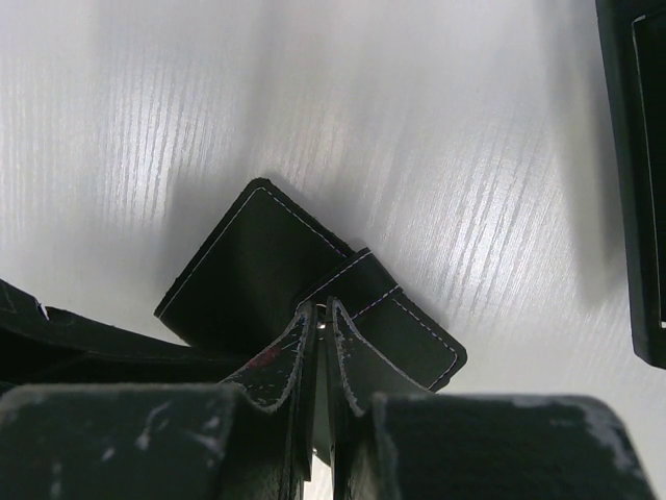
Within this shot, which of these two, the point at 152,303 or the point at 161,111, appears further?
the point at 152,303

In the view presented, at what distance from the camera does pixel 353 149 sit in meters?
0.15

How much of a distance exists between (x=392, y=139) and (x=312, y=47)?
43 millimetres

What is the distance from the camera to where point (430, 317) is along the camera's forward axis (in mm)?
167

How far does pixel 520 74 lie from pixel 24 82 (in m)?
0.19

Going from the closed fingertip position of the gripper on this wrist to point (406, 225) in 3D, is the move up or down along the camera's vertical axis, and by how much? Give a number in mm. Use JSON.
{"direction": "up", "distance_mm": 31}

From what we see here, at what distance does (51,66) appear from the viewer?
156mm

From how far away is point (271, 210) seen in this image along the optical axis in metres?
0.15

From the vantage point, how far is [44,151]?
0.544 ft

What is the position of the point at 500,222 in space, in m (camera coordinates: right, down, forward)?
(0.063, -0.012, 0.154)

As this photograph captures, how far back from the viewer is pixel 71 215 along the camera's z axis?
0.17 metres

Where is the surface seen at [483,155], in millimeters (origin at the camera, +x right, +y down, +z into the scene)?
(55, -36, 148)

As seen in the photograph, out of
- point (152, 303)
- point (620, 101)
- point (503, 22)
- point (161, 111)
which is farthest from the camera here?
point (152, 303)

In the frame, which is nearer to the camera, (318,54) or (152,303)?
(318,54)

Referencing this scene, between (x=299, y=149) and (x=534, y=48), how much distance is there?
0.291 ft

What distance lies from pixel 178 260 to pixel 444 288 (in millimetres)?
111

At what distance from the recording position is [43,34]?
0.15 m

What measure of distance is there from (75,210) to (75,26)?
7.1 cm

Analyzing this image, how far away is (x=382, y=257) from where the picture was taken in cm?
16.3

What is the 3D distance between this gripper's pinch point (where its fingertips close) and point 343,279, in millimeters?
14

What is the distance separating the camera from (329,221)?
161mm

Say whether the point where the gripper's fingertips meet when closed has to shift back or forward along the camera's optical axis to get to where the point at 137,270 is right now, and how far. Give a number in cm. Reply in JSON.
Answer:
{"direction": "forward", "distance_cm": 2.6}

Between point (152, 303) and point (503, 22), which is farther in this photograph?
point (152, 303)

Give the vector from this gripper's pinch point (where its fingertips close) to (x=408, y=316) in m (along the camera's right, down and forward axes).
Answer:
(0.033, 0.004, 0.007)

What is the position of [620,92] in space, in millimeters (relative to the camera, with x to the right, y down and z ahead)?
(81, -46, 114)

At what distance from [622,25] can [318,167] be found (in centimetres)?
10.0

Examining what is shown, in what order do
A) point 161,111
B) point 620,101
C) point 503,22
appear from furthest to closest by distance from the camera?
1. point 161,111
2. point 503,22
3. point 620,101
